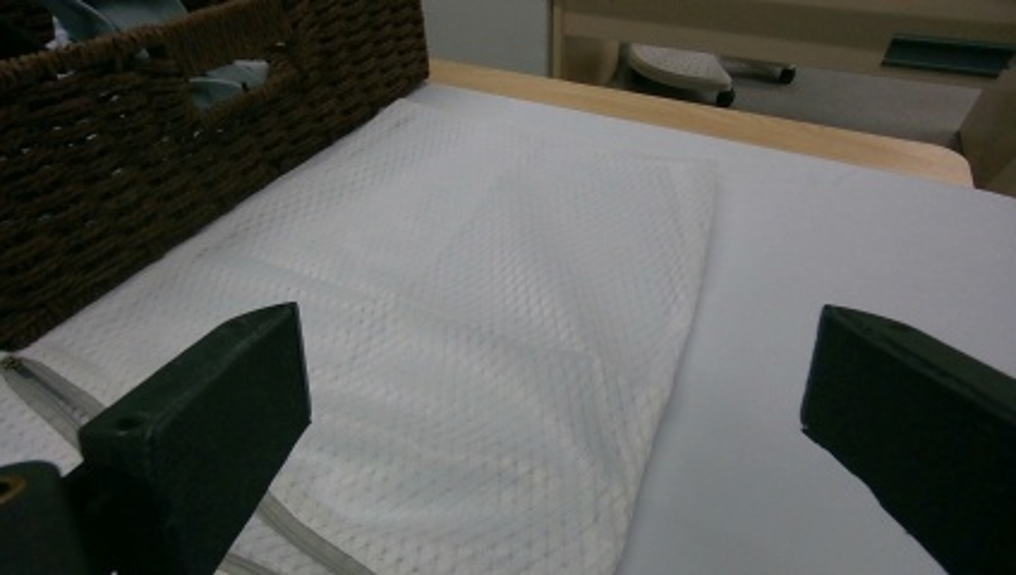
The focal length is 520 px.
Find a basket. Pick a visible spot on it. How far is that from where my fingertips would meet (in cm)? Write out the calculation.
Where the fingertips would meet: pixel (548, 317), depth ≈ 11.2 cm
Basket: pixel (144, 144), depth ≈ 28.1 cm
Forward = object depth - fingertip depth = 28.1 - 11.2 = 16.9 cm
Right of the fingertips ≈ -20.5 cm
Down from the fingertips ≈ -8.4 cm
Total distance = √(forward² + right² + down²) = √(16.9² + (-20.5)² + (-8.4)²) = 27.9 cm
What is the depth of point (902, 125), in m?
1.57
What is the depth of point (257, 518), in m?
0.19
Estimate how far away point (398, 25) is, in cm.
42.4
